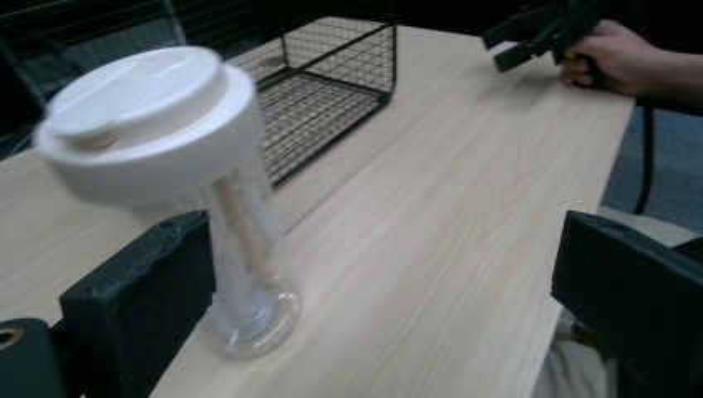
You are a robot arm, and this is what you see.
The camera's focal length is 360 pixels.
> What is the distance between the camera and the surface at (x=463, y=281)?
0.268 metres
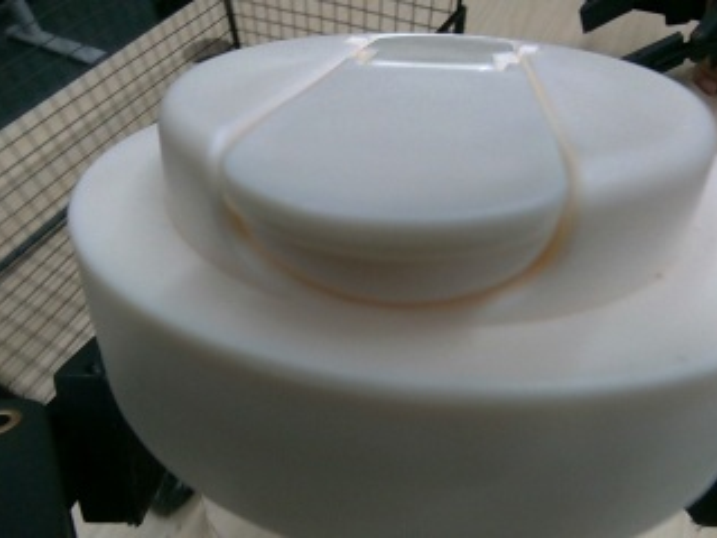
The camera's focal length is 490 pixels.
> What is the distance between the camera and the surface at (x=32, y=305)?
0.304 metres
